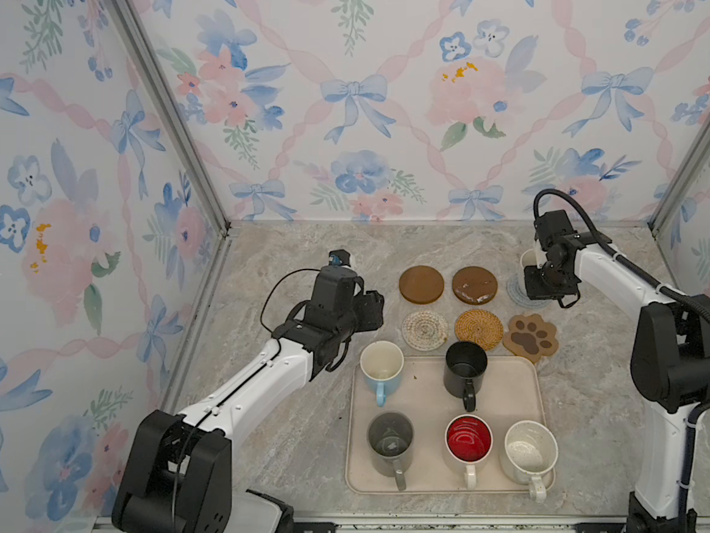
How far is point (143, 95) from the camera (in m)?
0.920
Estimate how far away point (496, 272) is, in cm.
112.9
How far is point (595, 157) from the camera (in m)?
1.109
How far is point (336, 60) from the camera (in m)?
0.932
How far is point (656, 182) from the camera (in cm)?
116.2
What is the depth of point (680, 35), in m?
0.887
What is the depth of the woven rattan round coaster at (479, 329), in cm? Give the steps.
True span ≈ 10.9 cm
Edge pixels: (455, 329), (503, 329)
Span in pixels = 503 - 455 = 48 px
Focal length ≈ 450 px
Distance = focal length × true span / span in pixels = 450 × 10.9 / 48 = 102.2 cm
